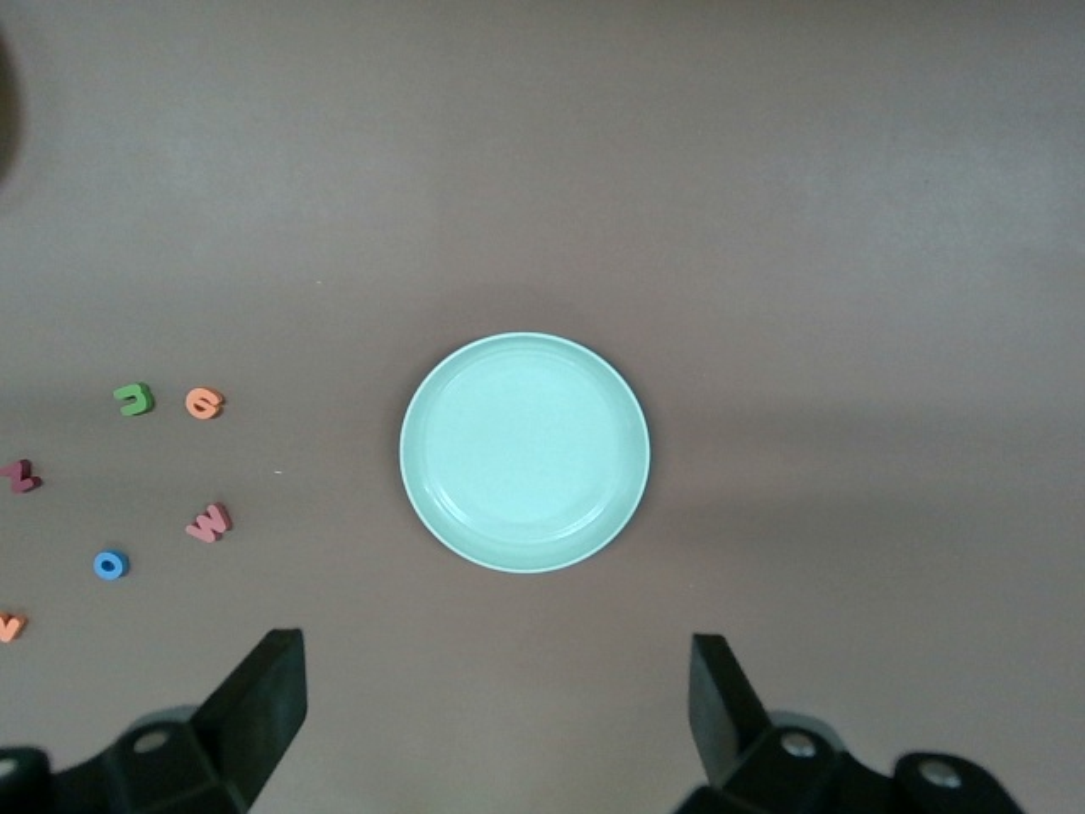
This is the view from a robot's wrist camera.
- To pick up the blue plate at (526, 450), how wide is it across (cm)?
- about 19.8 centimetres
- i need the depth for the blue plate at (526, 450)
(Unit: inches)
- about 21.3 inches
